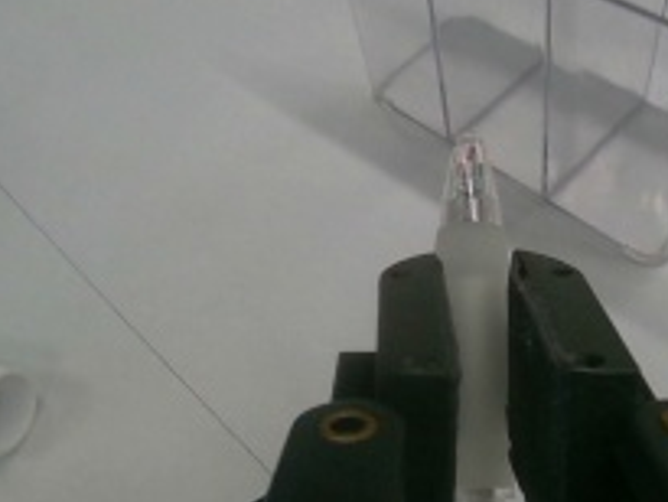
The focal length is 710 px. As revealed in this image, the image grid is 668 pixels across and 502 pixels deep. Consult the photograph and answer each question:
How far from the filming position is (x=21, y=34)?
34.4 cm

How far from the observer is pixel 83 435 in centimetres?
21.7

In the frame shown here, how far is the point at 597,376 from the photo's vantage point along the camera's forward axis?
69mm

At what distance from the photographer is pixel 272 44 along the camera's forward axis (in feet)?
0.99

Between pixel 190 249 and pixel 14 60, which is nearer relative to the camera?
pixel 190 249

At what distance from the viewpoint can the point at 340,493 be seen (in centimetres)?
6.1

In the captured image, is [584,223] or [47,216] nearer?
[584,223]

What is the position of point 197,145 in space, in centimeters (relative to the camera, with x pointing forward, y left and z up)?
(27.7, 5.1, 4.0)

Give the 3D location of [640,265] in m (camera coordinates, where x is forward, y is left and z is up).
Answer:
(0.205, -0.093, -0.004)

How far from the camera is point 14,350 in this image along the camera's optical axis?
0.24 metres

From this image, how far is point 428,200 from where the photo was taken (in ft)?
0.78

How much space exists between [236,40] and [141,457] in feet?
0.59

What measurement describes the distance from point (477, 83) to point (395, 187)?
5.0 cm

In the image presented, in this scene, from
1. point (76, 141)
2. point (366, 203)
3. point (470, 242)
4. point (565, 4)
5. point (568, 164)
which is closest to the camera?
point (470, 242)

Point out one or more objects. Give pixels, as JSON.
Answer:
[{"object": "clear plastic organizer", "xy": [610, 63]}, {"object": "clear pen", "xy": [467, 249]}]

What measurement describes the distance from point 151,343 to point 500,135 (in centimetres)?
12.8

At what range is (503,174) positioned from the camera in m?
0.24

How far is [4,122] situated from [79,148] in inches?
1.68
